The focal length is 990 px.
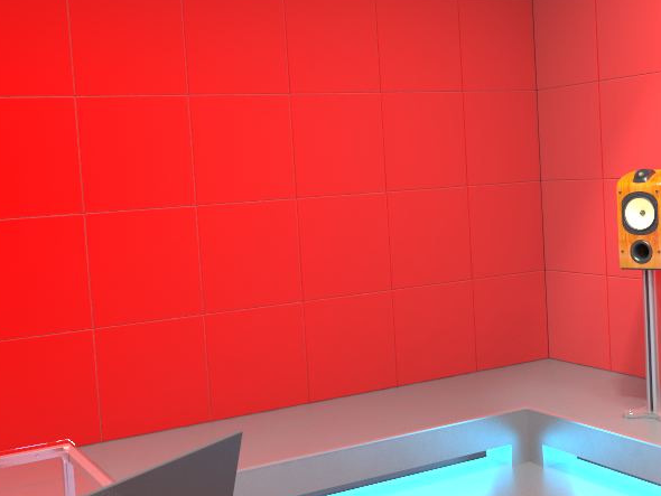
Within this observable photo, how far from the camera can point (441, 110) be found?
5141 millimetres

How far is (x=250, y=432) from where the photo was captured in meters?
4.39

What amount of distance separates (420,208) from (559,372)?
1.13 metres

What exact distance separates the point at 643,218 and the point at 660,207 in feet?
0.33

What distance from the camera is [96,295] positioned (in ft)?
14.3

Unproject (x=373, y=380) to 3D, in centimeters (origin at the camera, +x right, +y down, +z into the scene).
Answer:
(22, 67, 502)

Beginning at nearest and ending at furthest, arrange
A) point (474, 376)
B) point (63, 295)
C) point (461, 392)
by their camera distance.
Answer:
point (63, 295), point (461, 392), point (474, 376)

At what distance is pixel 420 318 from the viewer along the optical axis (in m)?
5.13

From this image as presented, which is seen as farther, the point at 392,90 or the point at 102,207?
the point at 392,90

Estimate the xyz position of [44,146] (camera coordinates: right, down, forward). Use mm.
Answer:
(-1196, -428, 4248)

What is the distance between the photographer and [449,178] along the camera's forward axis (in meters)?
5.18

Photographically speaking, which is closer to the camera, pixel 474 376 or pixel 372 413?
pixel 372 413

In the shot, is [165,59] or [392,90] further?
[392,90]

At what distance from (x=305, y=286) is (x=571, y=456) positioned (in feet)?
4.86

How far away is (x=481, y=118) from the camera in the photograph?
5257mm

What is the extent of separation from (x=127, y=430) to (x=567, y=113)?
8.99 feet

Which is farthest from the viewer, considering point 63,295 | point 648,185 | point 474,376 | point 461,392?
point 474,376

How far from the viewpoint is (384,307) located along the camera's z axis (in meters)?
5.03

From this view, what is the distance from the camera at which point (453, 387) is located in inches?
196

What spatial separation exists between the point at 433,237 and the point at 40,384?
2051 mm

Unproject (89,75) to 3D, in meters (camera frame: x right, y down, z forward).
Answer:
(-1.03, -0.74, 4.32)

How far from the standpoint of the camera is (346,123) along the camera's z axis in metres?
4.89

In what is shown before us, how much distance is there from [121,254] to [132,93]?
0.71 meters
